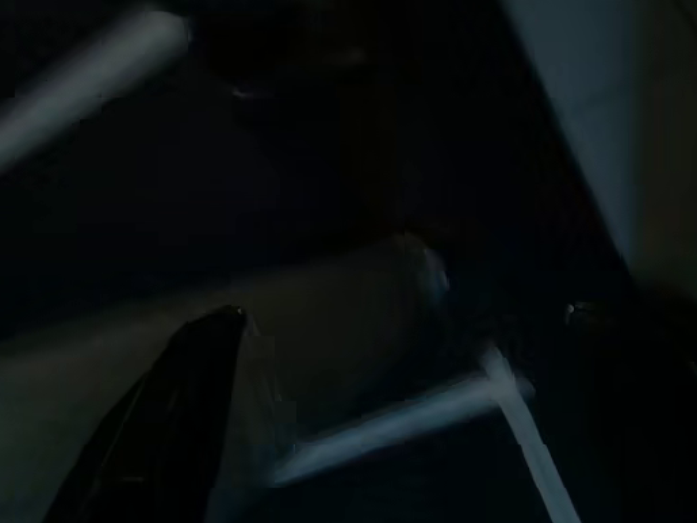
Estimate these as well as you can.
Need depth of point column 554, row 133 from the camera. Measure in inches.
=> It's 26.7 in away.
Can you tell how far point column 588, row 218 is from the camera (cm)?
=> I'd estimate 68.1 cm.
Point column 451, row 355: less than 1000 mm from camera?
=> Yes
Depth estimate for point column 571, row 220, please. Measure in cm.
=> 68.5 cm from the camera.
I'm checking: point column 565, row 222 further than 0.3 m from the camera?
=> Yes
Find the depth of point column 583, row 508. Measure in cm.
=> Looks like 72.9 cm.
